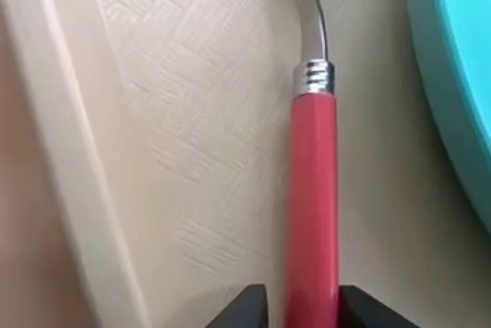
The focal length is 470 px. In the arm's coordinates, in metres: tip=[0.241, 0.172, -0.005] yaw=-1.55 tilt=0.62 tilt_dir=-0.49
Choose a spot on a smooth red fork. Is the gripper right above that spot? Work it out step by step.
Smooth red fork: at (311, 224)
Spot straight below the gripper: (313, 309)
Gap right in the image ≈ -0.005 m
Gap up in the image ≈ 0.019 m
Image right, in the arm's axes = (cos(yaw), sin(yaw)) = (cos(-1.55), sin(-1.55)) = (0.021, -1.000)
Image up, in the arm's axes = (-sin(yaw), cos(yaw)) = (1.000, 0.021)
Move = gap right * image right + gap up * image up = -0.005 * (0.021, -1.000) + 0.019 * (1.000, 0.021) = (0.019, 0.005) m
New position = tip + move = (0.241, 0.172) + (0.019, 0.005) = (0.260, 0.177) m
Distance to move = sqrt(0.019^2 + 0.005^2) = 0.01965 m
Lined up (within 0.02 m)? 0.01965 < 0.02, so yes
